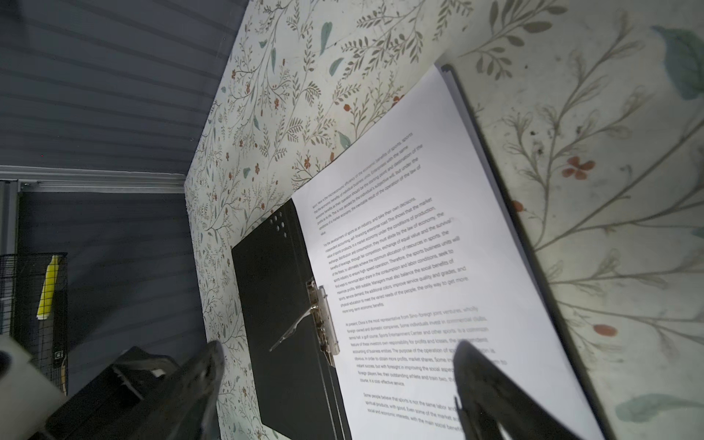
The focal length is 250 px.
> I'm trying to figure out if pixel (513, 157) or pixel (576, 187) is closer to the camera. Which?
pixel (576, 187)
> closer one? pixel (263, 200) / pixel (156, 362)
pixel (156, 362)
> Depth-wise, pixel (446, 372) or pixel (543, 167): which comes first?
pixel (543, 167)
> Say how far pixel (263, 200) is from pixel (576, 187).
36.8 cm
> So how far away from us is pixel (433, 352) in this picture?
19.6 cm
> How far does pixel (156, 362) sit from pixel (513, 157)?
30.5 cm
